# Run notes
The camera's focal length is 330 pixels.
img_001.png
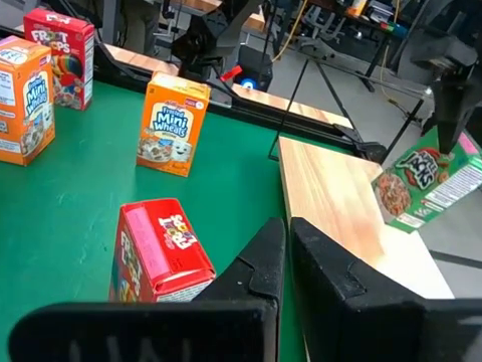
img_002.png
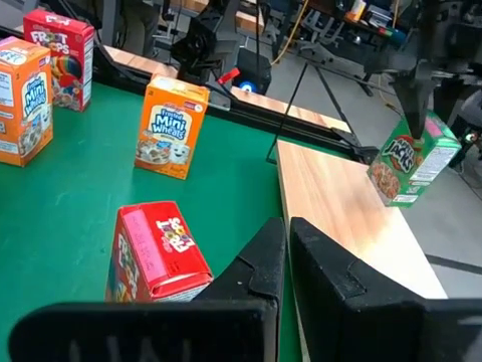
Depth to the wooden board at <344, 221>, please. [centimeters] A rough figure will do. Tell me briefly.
About 43 cm from the camera.
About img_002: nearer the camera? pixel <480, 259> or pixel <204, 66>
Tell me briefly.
Pixel <204, 66> sits closer.
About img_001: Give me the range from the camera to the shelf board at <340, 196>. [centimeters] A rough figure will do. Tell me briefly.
Looks like 46 cm.
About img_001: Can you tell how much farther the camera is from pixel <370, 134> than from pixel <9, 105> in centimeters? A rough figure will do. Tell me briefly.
Pixel <370, 134> is 264 cm farther back.
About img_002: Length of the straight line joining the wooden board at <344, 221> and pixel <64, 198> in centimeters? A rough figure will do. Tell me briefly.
Looks like 34 cm.
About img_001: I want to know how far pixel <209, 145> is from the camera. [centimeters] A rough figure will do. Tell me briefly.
Maybe 54 cm.
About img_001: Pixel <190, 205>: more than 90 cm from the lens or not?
No
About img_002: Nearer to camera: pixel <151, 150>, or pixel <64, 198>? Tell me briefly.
Pixel <64, 198>, I think.
